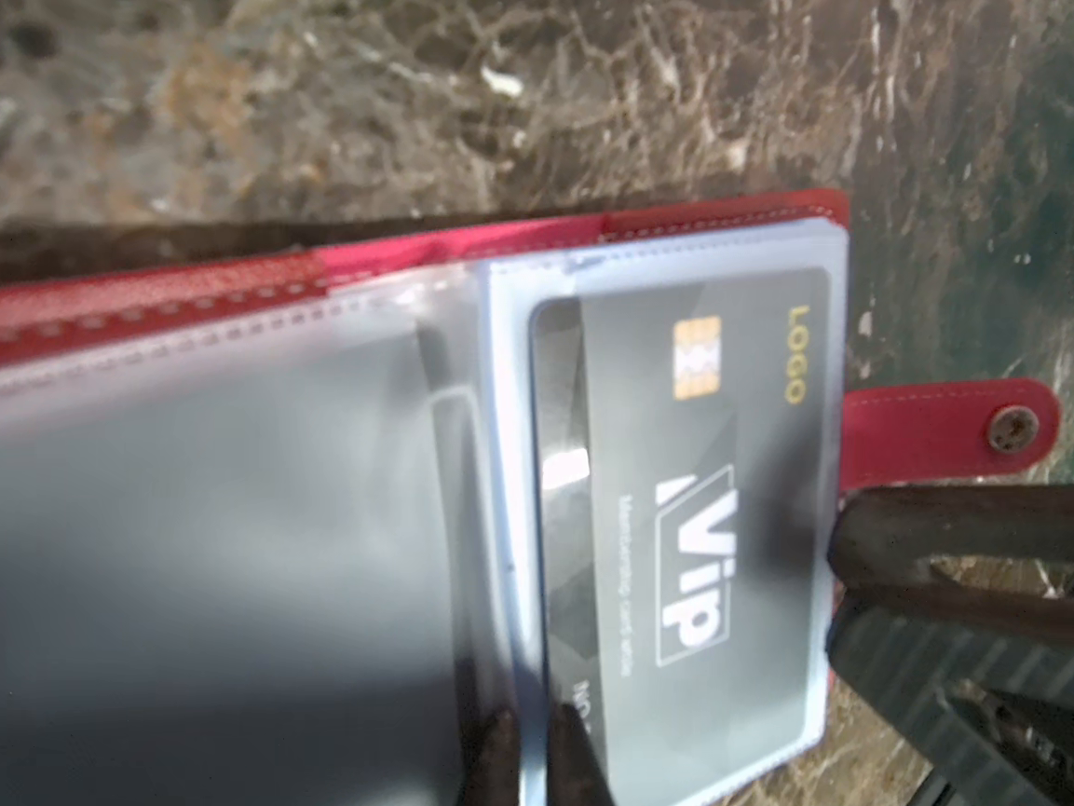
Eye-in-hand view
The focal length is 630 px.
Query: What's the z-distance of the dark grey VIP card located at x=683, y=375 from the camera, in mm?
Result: 91 mm.
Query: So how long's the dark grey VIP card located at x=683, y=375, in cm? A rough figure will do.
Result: Looks like 8 cm.
